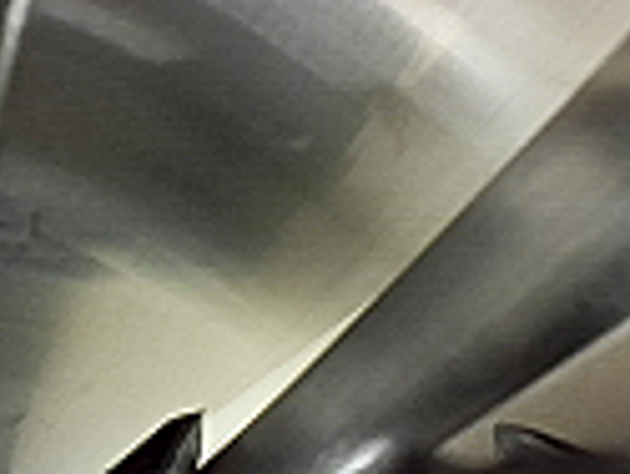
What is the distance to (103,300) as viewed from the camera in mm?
207

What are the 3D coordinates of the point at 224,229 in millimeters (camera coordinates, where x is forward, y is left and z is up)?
(208, 42, 4)

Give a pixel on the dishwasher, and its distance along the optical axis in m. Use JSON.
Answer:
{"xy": [249, 229], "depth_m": 0.217}

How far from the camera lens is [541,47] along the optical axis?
0.209m

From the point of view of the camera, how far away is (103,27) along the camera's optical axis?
0.114m

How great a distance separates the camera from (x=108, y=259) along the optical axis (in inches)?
7.31

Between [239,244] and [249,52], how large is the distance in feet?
0.338

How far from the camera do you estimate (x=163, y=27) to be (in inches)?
4.83

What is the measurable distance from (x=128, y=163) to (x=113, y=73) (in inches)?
1.42

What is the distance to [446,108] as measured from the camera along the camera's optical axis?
20.6 cm

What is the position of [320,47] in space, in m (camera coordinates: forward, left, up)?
(0.150, -0.002, 0.063)

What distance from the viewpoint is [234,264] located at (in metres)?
0.235

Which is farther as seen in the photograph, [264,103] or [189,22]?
[264,103]

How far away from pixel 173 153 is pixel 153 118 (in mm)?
18

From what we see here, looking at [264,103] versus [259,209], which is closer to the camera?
[264,103]

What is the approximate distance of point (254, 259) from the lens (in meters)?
0.241

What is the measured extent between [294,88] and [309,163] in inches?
1.69

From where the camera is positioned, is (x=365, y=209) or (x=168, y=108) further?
(x=365, y=209)
